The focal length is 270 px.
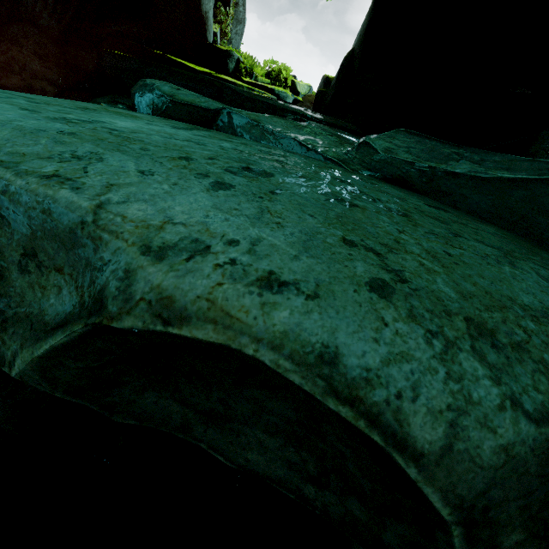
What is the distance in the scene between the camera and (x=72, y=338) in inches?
34.0

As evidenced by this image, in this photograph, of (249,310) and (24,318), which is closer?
(249,310)

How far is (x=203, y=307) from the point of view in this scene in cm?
71

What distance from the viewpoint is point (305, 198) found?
1.23 metres

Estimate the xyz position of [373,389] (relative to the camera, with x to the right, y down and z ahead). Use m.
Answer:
(0.23, 0.27, 0.64)

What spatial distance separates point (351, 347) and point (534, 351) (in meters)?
0.56

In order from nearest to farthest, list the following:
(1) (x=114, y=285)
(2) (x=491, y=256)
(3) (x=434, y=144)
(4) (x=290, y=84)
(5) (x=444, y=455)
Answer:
(5) (x=444, y=455), (1) (x=114, y=285), (2) (x=491, y=256), (3) (x=434, y=144), (4) (x=290, y=84)

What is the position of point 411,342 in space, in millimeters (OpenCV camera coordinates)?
(351, 175, 705)

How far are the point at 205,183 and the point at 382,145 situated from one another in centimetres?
225

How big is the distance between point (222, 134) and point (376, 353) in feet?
9.55

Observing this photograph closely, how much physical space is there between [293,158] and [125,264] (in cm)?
180

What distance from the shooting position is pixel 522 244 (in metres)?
1.64

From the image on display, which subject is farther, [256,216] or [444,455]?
[256,216]

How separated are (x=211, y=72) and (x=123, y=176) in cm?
1045

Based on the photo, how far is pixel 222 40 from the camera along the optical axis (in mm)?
10508

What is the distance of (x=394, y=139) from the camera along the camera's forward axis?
2.77 metres

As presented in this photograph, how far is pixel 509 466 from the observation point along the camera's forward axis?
625mm

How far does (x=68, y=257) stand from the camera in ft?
3.02

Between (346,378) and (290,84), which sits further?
(290,84)

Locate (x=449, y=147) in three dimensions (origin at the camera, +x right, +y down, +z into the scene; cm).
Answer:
(161, -118, 254)

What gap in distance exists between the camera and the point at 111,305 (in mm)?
763

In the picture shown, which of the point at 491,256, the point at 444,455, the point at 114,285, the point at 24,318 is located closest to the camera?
the point at 444,455

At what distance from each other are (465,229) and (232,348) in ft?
4.77
